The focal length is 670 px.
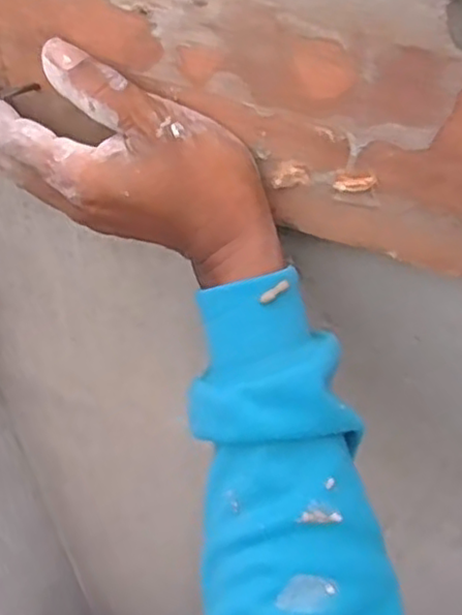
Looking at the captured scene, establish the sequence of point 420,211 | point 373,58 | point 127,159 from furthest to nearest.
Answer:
1. point 420,211
2. point 127,159
3. point 373,58

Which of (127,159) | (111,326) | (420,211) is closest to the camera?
(127,159)

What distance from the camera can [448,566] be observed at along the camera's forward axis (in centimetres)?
72.5

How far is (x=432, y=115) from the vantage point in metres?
0.265

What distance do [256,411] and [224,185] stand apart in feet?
0.322

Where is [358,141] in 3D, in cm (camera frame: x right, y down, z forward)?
(5.4, -7.1, 28.5)

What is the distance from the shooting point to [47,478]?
40.56 inches

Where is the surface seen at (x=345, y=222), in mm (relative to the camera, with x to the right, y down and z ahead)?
(55, -42, 331)

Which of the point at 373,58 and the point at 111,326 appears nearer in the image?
the point at 373,58

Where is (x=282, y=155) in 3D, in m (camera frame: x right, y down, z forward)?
(0.023, -0.071, 0.306)

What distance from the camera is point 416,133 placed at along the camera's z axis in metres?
0.274

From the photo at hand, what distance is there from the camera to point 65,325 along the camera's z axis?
0.552 m

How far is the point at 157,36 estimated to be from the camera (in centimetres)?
26.9

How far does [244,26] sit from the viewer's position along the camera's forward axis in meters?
0.252

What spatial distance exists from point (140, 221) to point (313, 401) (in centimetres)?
10.9

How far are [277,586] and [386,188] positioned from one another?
176 millimetres

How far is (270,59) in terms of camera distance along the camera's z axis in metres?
0.263

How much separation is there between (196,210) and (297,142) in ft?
0.179

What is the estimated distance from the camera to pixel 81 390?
26.05 inches

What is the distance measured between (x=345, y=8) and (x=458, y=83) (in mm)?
51

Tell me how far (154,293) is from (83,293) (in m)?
0.062
